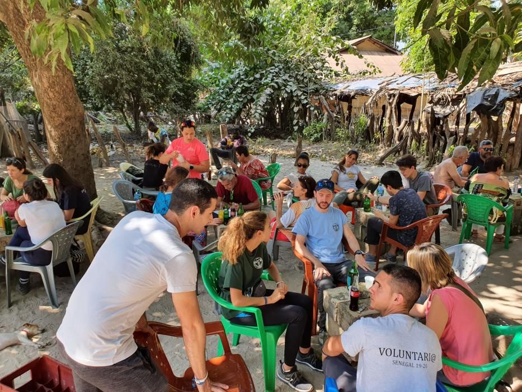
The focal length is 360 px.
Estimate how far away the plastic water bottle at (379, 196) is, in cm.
530.9
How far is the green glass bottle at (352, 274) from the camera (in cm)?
309.0
